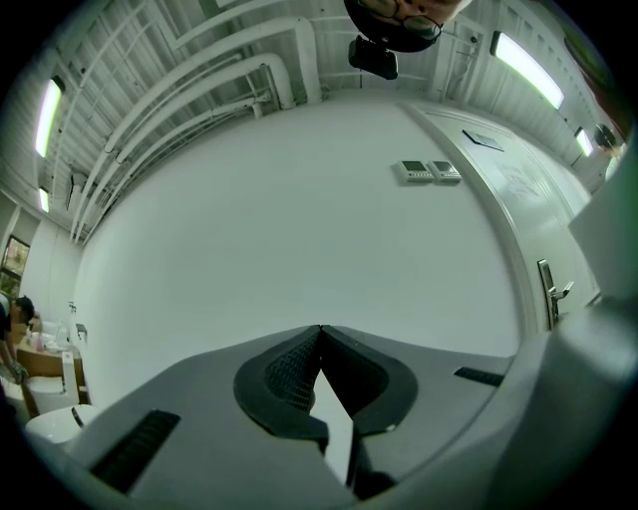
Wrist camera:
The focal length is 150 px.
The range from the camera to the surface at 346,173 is forty centimetres.
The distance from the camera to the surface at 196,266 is thirty-five centimetres.
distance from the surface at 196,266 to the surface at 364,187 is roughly fifty centimetres
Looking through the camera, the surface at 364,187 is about thirty-seven centimetres away.
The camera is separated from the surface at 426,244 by twenty-nine centimetres.
